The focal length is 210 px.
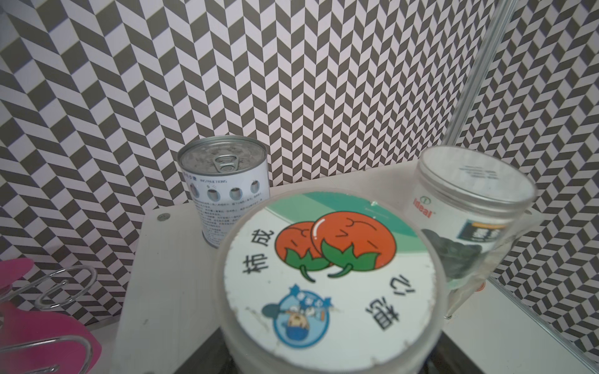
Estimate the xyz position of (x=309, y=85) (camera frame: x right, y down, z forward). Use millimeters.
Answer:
(-13, -223, 439)

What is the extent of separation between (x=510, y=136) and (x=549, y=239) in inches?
10.64

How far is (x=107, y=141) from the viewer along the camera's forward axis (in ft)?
1.107

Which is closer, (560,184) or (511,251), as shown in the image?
(560,184)

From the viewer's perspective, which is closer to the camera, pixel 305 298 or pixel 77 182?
pixel 305 298

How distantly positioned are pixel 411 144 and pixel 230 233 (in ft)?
2.291

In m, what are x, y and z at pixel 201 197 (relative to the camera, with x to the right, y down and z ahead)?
(-0.098, 0.000, 0.179)

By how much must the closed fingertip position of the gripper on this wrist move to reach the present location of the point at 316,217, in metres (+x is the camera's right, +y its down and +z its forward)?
(0.000, -0.042, 0.007)

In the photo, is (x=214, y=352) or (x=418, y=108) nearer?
(x=214, y=352)

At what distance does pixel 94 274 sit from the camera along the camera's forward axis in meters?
0.422

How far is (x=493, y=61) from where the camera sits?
0.590 m

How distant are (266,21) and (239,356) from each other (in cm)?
43.5

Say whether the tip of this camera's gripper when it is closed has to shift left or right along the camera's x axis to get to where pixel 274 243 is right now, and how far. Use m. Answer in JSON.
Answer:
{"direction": "left", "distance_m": 0.018}

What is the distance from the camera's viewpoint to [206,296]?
0.179 m

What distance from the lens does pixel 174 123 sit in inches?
14.46

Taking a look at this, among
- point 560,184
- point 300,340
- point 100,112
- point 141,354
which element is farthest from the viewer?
point 560,184

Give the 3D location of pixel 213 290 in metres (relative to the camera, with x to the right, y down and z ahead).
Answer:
(-0.037, 0.031, 0.075)

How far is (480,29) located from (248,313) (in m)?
0.805

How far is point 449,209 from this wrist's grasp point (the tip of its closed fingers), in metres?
0.127

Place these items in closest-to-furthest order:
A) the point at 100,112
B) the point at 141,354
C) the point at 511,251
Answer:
the point at 141,354, the point at 100,112, the point at 511,251

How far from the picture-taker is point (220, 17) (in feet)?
1.052

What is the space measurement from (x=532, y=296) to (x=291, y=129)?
2.585ft

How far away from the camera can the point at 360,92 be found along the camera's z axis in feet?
1.621

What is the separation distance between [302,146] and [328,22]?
0.230m

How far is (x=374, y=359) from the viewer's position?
0.058 m

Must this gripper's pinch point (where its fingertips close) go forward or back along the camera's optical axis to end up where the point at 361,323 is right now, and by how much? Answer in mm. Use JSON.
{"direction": "back", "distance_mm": 30}

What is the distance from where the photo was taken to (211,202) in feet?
0.589
